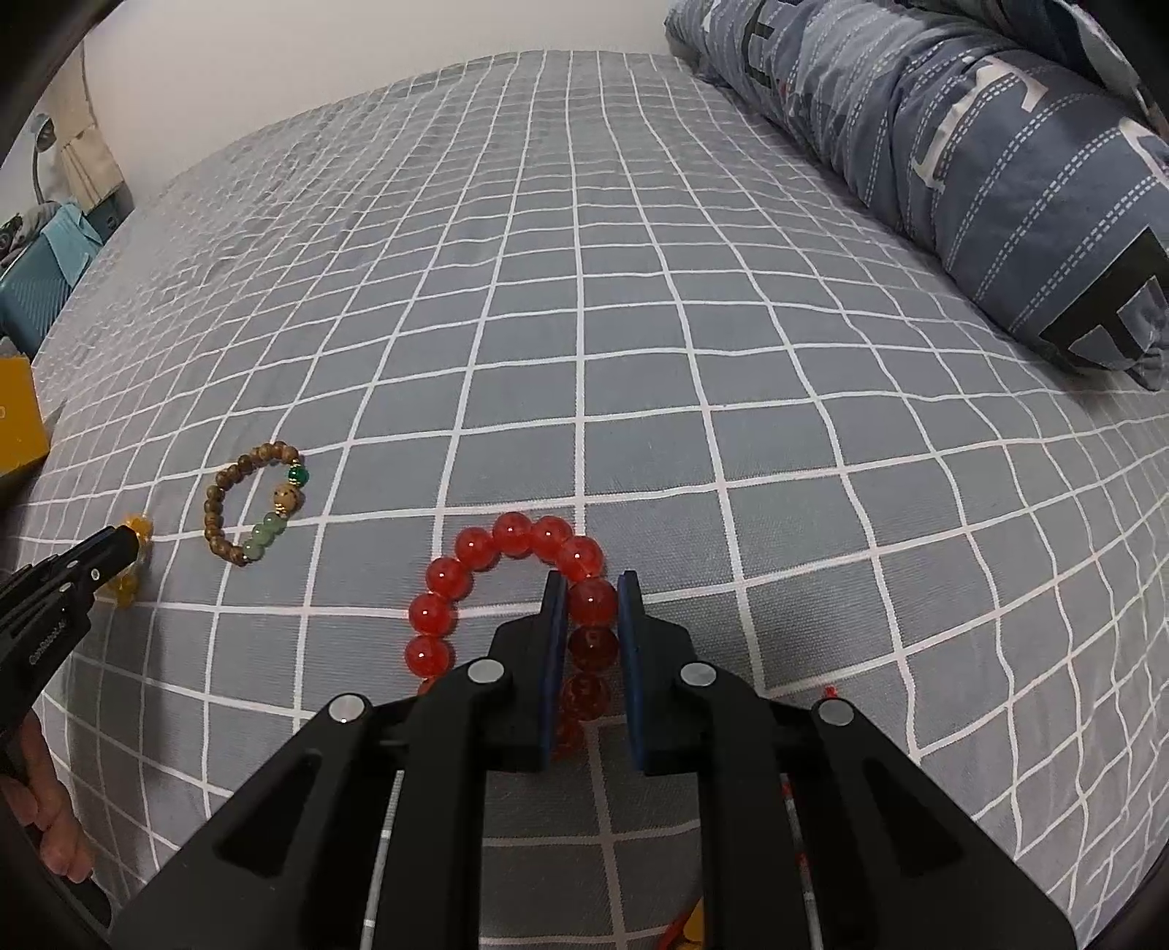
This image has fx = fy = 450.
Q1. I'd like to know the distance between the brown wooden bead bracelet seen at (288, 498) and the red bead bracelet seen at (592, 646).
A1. The actual distance between the brown wooden bead bracelet seen at (288, 498) and the red bead bracelet seen at (592, 646) is close to 13 cm.

